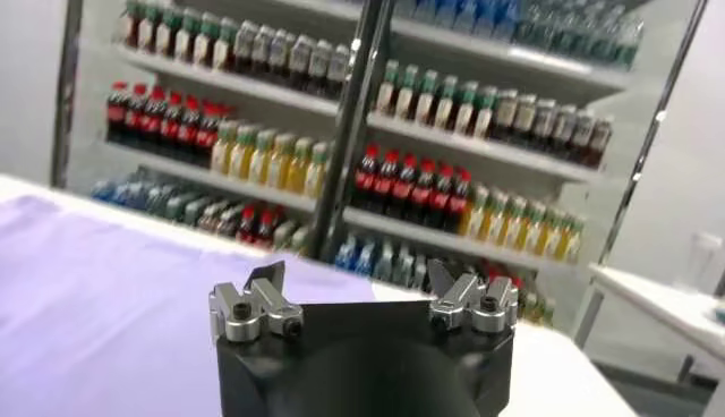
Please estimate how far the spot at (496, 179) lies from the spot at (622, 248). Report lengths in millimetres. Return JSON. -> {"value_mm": 1199}
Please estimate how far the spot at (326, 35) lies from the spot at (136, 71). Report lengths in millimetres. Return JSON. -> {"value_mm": 752}
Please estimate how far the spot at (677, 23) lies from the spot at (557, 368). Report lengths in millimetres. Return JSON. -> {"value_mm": 1418}
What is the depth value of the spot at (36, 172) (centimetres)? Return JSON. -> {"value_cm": 202.2}
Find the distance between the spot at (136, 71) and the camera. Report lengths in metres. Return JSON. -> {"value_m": 1.418}
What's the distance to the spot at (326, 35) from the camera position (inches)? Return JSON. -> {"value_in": 51.0}
